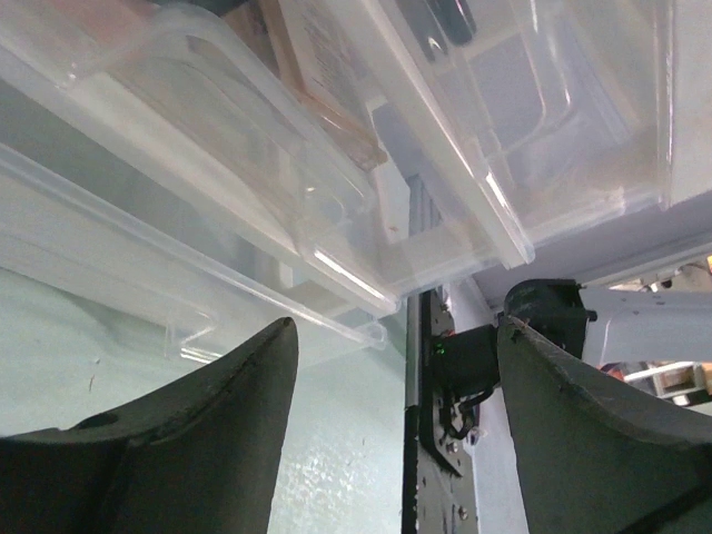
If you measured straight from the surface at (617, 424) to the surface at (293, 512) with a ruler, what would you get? Roughly 8.1in
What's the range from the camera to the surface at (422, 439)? Roughly 15.2in
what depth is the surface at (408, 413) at Roughly 15.3in
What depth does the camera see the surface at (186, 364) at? Roughly 8.3in
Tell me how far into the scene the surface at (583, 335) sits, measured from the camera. Roughly 15.5in
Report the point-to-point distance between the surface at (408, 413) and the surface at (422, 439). Roughly 0.9in
